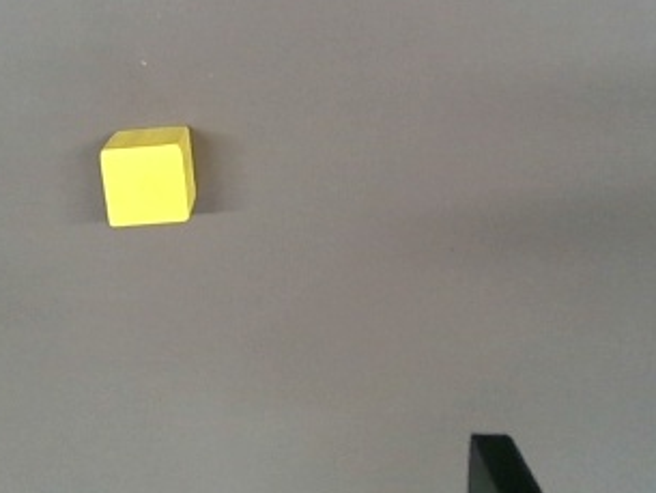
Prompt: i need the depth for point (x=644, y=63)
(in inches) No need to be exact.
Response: 21 inches

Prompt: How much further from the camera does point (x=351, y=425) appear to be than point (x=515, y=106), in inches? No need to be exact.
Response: 3 inches

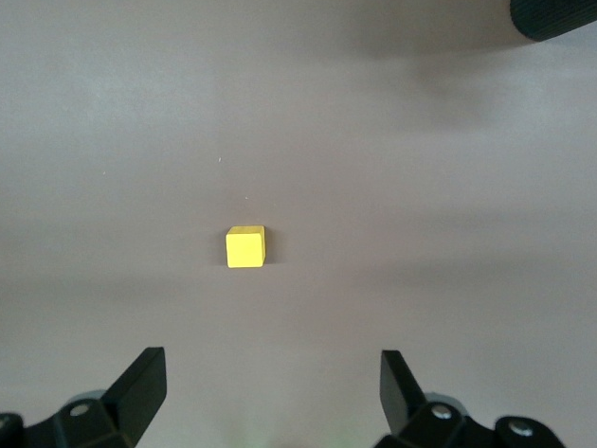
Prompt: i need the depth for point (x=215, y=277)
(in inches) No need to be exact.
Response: 23 inches

